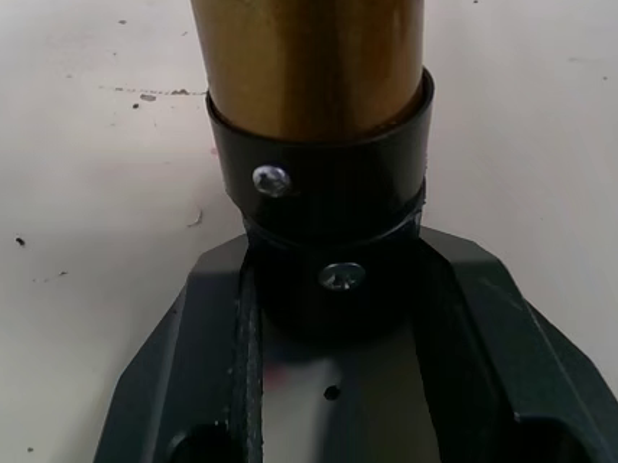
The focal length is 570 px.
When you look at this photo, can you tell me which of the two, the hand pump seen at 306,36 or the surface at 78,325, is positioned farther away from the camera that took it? surface at 78,325
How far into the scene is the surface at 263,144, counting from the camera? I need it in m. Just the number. 0.069
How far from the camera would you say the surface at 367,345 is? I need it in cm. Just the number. 9.6
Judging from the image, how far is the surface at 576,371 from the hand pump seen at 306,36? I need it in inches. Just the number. 1.9
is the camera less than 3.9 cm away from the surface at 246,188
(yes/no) no
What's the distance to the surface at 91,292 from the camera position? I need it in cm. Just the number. 10.3
